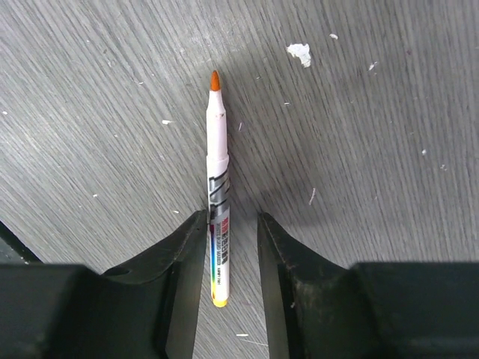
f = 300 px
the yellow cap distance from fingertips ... 0.061 meters
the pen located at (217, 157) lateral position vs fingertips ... left 0.006 meters
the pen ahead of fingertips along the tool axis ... 0.009 meters
